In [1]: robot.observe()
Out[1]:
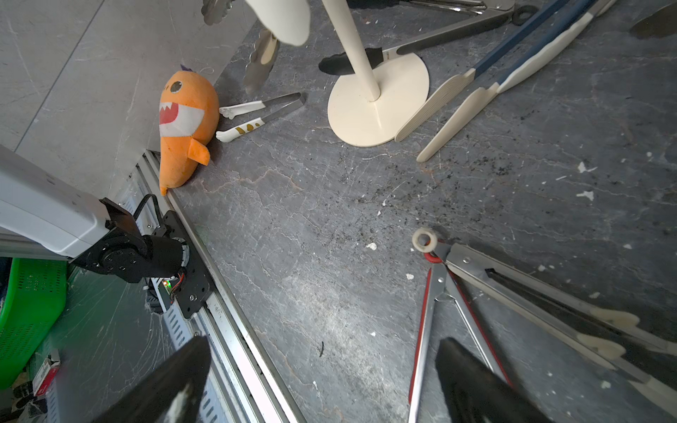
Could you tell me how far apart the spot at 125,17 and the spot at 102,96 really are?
About 14.9 centimeters
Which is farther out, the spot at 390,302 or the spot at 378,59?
The spot at 378,59
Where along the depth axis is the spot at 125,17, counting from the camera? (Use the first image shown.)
About 43.9 centimeters
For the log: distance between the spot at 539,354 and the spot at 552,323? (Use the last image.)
About 4.0 centimeters
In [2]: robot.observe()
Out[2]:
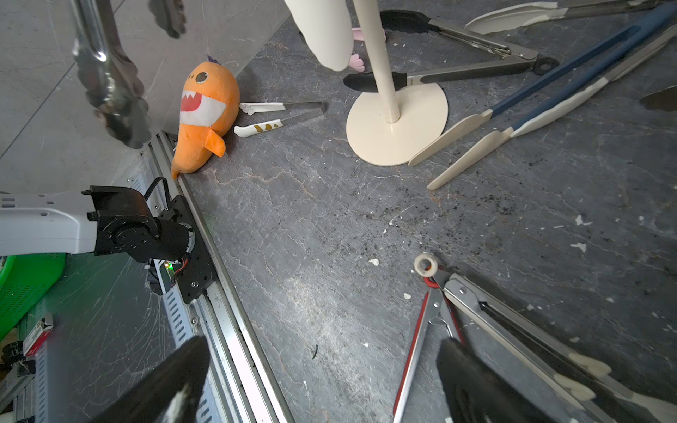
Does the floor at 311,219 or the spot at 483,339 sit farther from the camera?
The floor at 311,219
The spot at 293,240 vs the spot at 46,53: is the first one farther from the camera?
No
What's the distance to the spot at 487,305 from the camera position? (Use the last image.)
About 22.2 centimeters
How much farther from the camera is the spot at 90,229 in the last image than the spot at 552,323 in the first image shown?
11.1 centimeters
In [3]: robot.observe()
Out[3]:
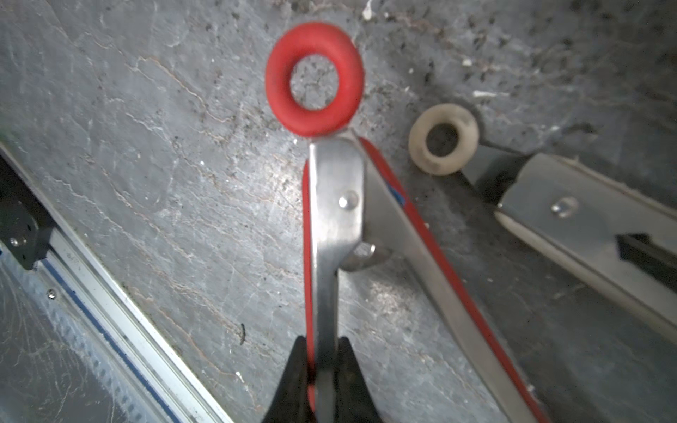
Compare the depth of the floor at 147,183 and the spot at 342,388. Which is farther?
The floor at 147,183
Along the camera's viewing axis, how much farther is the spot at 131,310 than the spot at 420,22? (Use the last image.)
About 11.3 centimeters
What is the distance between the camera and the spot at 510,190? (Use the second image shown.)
About 26.2 centimeters
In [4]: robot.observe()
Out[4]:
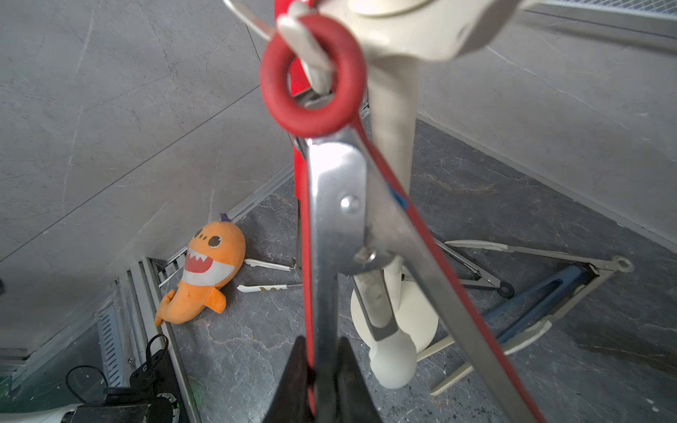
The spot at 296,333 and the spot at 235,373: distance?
About 11.7 centimeters
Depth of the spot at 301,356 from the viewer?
About 7.3 centimeters
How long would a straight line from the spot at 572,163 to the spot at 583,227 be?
About 10.7 centimeters
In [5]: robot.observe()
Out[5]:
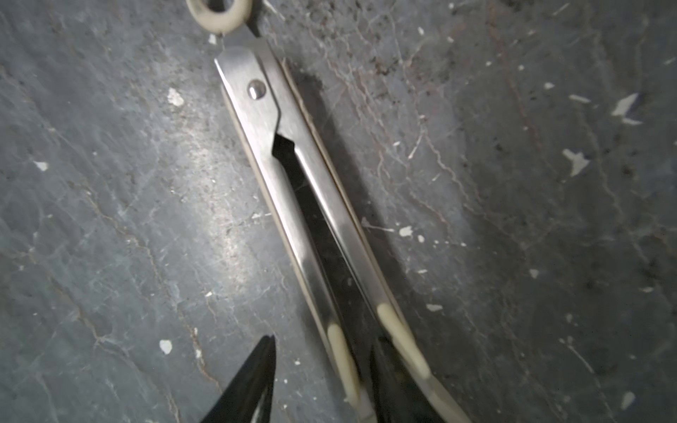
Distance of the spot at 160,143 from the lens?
About 10.4 centimeters
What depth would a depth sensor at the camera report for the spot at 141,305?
About 11.8 centimeters
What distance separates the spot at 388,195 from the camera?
About 10.2 centimeters
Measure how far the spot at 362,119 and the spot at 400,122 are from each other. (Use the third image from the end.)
About 1.6 centimeters
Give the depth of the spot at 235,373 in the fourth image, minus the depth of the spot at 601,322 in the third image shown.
30.9 centimeters
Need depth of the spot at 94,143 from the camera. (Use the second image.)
About 53.2 centimeters
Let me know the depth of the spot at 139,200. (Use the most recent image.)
About 10.9 centimeters
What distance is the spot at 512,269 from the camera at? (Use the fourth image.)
About 38.7 centimeters
